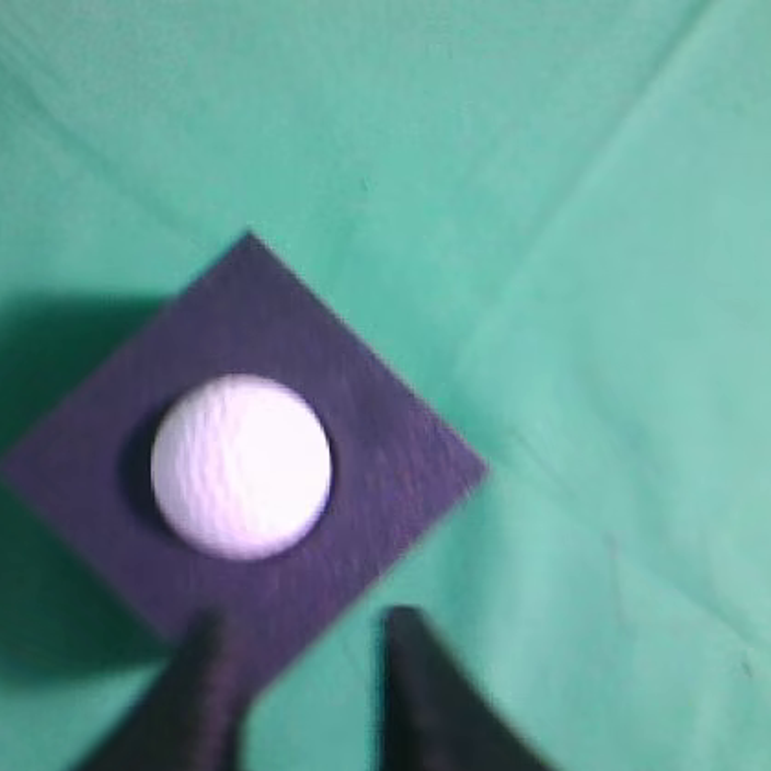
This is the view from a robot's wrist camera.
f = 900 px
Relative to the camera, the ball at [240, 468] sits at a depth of 19.0cm.
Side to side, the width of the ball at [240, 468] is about 3.9cm.
